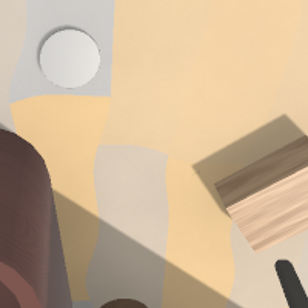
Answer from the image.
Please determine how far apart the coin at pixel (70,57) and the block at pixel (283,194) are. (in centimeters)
Around 11.0 centimeters.
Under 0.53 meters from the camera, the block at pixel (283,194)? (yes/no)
Yes.
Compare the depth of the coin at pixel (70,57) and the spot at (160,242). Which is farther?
The spot at (160,242).
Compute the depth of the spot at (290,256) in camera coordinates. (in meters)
Around 0.272 meters.
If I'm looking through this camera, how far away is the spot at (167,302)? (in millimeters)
Around 277 millimeters.
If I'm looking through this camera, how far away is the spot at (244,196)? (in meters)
Around 0.225 meters.
